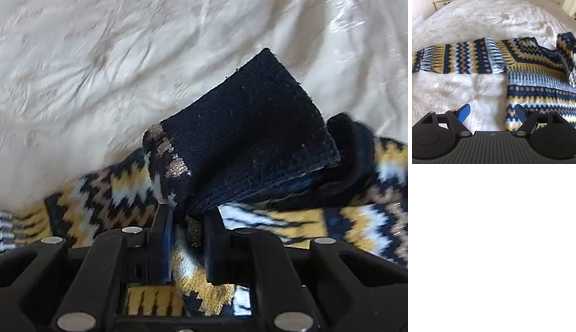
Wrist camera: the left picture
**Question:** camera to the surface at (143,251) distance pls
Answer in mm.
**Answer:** Roughly 103 mm from the viewpoint.

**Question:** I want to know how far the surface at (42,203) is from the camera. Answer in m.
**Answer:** Roughly 0.337 m from the viewpoint.

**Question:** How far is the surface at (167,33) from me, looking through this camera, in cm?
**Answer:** 45.4 cm.

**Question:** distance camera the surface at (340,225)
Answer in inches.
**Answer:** Roughly 9.6 in.

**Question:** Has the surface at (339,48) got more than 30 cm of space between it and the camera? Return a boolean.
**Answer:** true

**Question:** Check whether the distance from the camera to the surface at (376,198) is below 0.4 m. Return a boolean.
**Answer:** true

